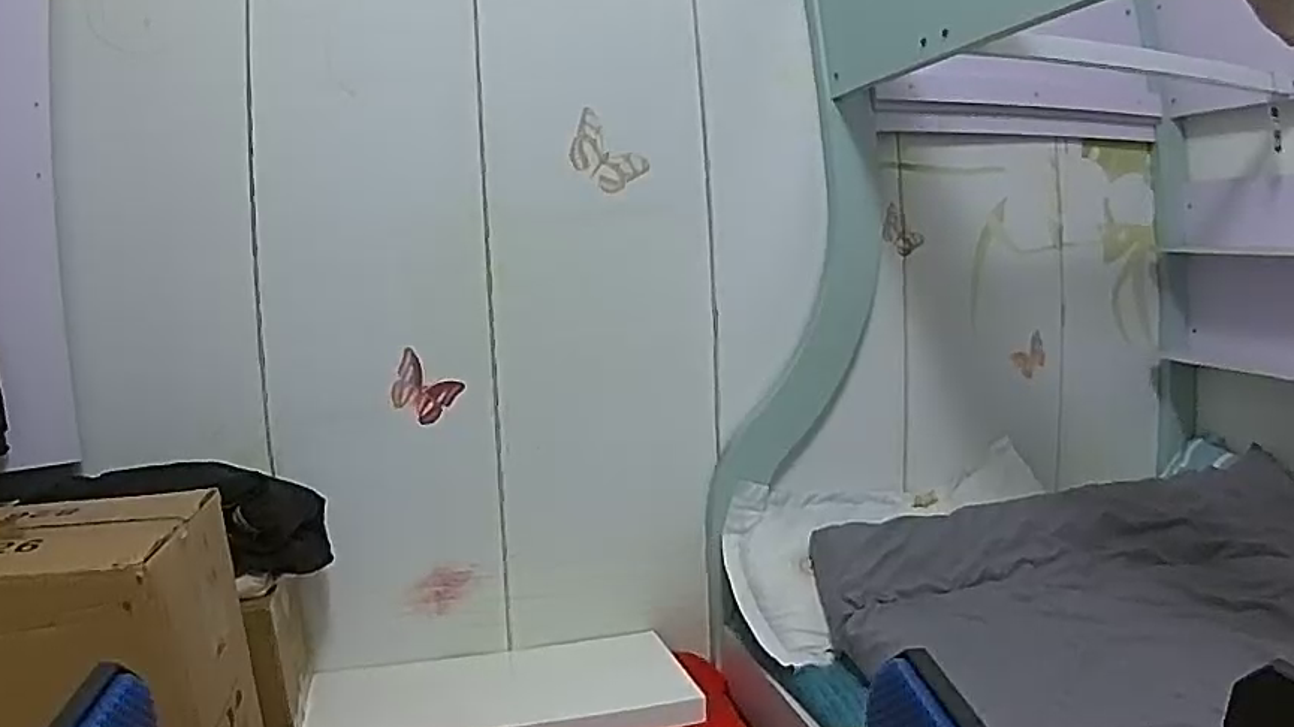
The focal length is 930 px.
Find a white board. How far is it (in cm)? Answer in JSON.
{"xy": [594, 148], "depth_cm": 153.4}
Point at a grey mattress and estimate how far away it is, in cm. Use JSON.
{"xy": [1101, 621], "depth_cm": 110.9}
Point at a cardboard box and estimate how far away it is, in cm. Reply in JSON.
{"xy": [278, 635], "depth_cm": 128.0}
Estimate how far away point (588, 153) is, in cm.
153.4
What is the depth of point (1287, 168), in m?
1.30
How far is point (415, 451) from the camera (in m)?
1.57
